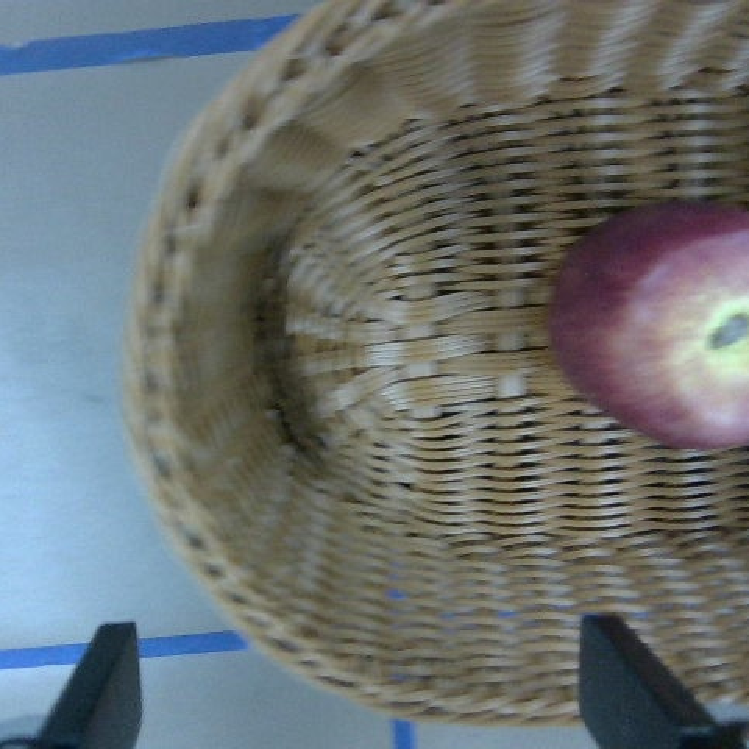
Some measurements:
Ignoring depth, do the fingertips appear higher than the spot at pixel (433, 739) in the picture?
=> yes
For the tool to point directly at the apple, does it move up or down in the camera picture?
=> up
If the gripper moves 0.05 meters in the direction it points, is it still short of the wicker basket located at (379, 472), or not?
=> yes
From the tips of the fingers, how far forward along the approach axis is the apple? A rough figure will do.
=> 0.05 meters
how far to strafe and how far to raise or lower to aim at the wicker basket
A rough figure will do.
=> 0.02 meters right, 0.01 meters up
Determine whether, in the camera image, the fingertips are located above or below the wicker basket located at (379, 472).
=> below
